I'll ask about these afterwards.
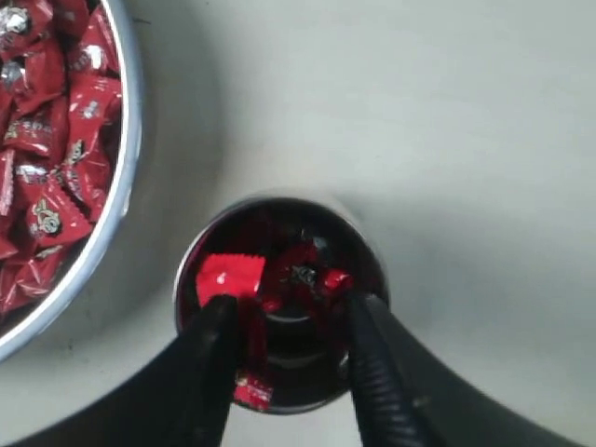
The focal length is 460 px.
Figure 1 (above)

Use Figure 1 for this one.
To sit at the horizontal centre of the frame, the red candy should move right.
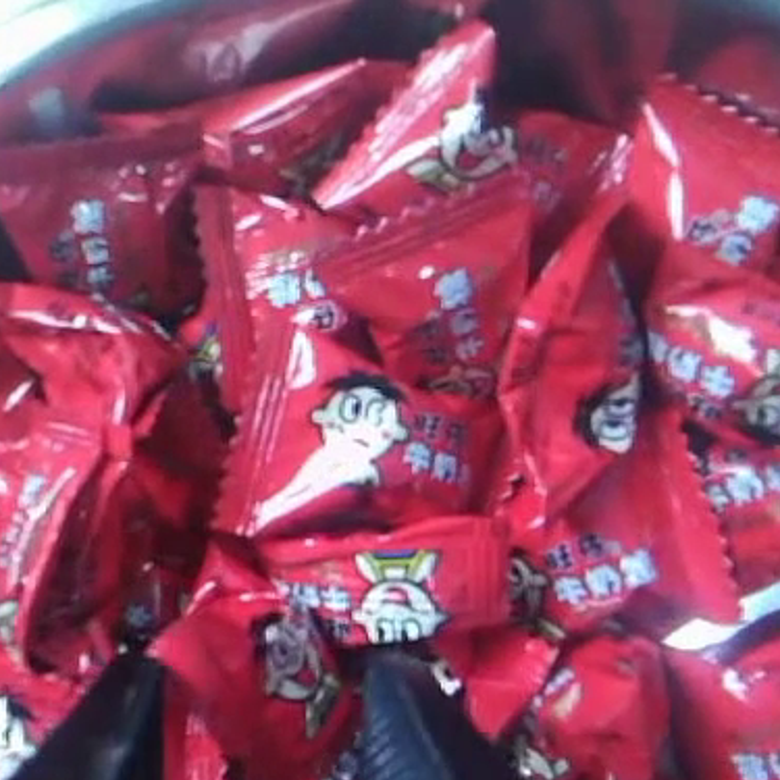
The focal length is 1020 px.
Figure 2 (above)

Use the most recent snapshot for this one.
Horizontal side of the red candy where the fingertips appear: right
